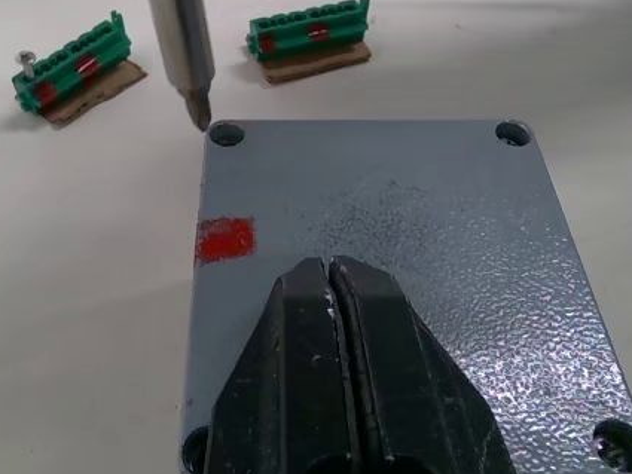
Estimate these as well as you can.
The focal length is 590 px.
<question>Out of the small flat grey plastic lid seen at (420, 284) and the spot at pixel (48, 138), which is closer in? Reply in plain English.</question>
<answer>The small flat grey plastic lid seen at (420, 284) is nearer the lens.</answer>
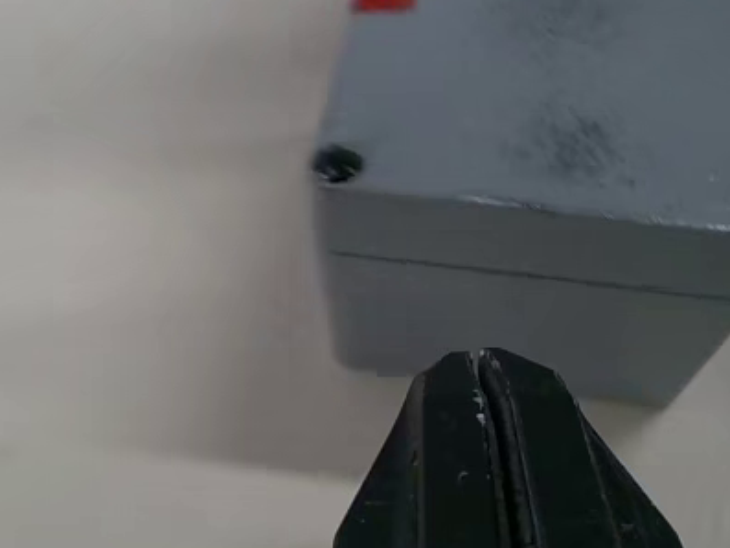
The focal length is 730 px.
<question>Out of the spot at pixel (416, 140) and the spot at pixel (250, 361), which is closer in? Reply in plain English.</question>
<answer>The spot at pixel (416, 140) is nearer the lens.</answer>
